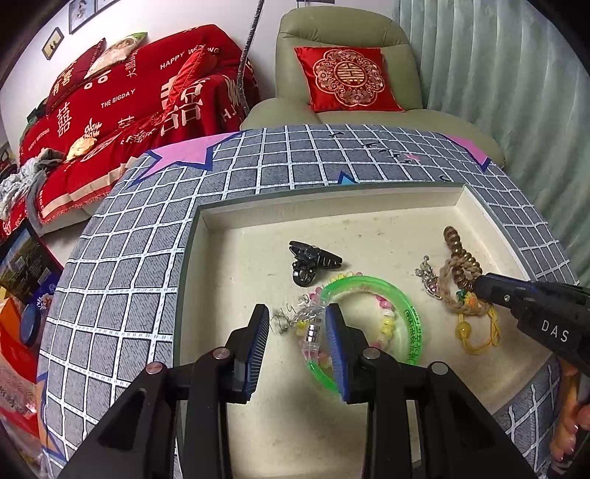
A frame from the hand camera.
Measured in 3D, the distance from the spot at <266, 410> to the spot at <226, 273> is 10.8 cm.
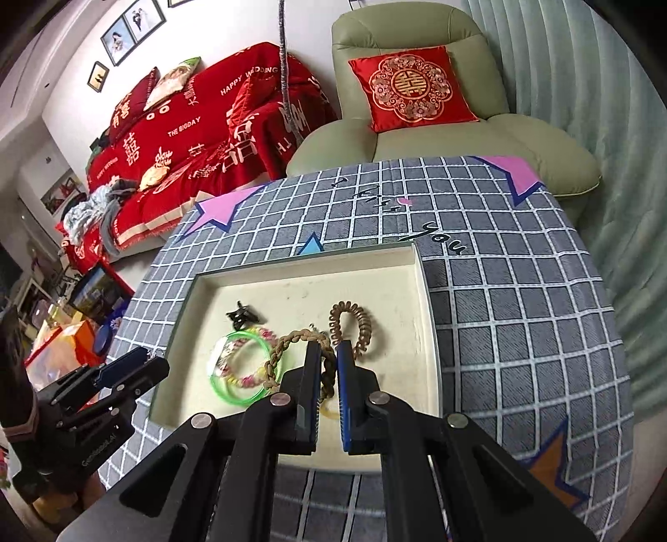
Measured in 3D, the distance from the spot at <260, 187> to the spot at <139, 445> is 52.1 cm.
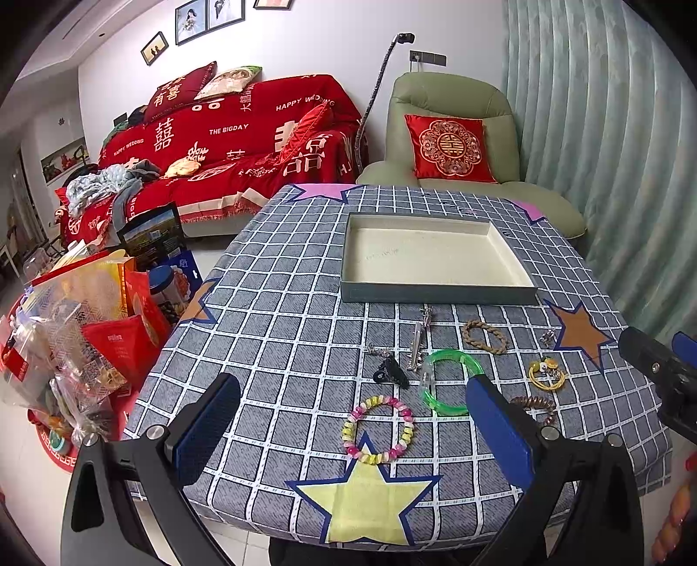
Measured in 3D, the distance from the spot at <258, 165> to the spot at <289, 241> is 99.6 cm.
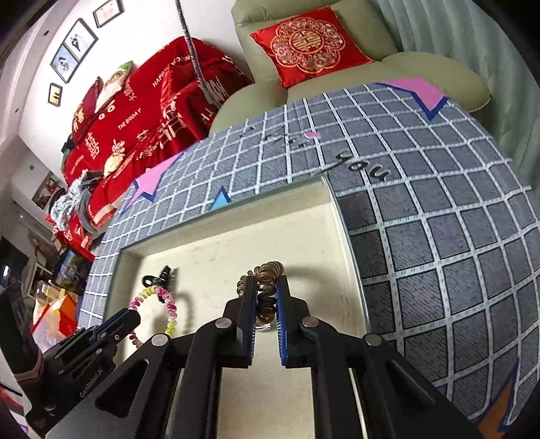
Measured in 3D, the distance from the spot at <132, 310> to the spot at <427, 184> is 31.1 cm.
